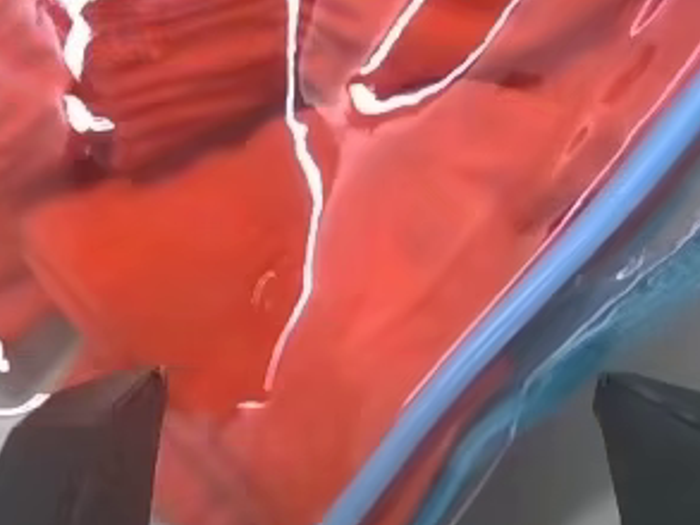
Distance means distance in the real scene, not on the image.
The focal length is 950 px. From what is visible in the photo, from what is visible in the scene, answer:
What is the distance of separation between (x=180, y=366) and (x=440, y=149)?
1.71 inches

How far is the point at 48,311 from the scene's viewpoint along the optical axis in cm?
14.0

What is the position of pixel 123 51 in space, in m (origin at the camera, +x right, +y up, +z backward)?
(-0.030, 0.028, -0.127)

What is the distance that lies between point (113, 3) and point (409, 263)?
0.179ft

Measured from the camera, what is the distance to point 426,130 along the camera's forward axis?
0.12 meters

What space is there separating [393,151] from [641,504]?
0.05m

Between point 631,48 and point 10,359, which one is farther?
point 10,359

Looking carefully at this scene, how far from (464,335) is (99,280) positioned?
0.05 metres

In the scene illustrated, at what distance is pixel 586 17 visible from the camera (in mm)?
110

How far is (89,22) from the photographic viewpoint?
12.9cm

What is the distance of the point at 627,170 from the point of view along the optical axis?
10.3cm

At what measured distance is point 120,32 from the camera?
12.8 centimetres

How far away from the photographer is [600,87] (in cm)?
10.7

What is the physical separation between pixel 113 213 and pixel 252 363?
0.03 meters

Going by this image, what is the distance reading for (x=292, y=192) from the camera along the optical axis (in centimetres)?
12.4

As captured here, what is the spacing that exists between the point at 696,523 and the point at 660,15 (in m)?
0.06

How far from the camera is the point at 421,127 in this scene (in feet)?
0.39

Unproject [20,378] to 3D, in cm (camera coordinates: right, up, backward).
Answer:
(-5.2, -1.8, -14.7)

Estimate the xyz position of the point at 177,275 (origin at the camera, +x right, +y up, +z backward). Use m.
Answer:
(-0.023, -0.002, -0.125)
